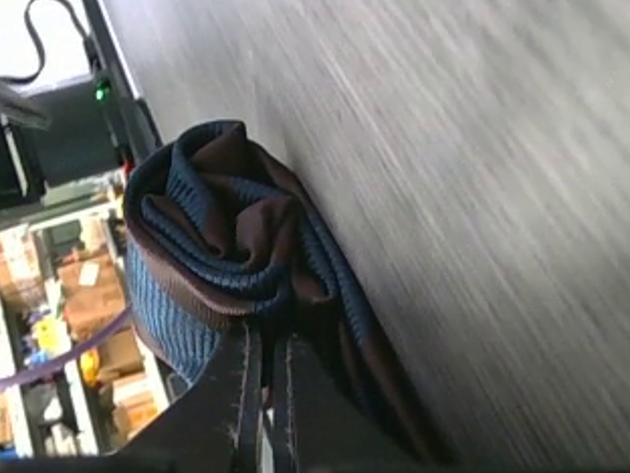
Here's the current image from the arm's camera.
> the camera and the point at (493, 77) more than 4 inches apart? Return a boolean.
False
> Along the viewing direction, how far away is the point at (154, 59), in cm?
Approximately 32 centimeters
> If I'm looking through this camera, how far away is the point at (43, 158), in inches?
Approximately 19 inches
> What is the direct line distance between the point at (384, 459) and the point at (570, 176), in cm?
Approximately 4 centimeters
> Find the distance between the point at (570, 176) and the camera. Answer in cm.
Approximately 7 centimeters
